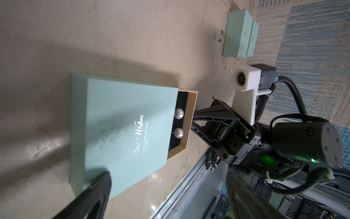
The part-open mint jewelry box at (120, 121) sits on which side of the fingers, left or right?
Left.
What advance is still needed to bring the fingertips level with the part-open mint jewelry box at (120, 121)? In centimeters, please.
1.3 centimeters.
